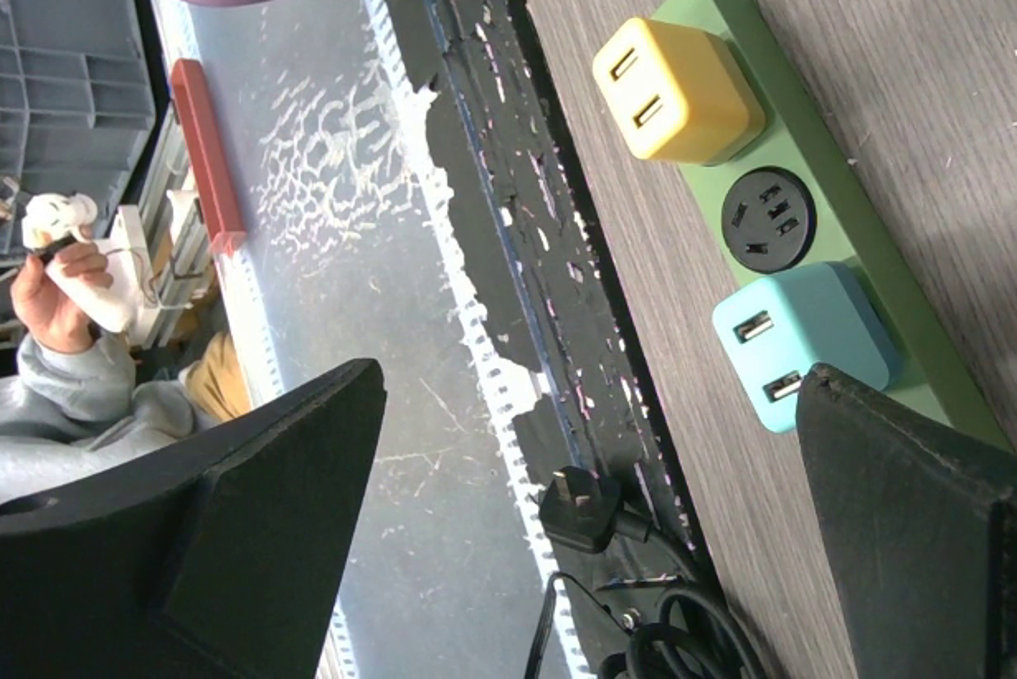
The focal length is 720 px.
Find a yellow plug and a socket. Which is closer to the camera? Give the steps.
Yellow plug: at (682, 104), depth ≈ 20.8 cm
Socket: at (770, 208), depth ≈ 24.0 cm
Comparison: 20.8 < 24.0
Answer: yellow plug
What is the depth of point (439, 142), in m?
0.434
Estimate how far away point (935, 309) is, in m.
0.235
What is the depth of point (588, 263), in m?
0.355
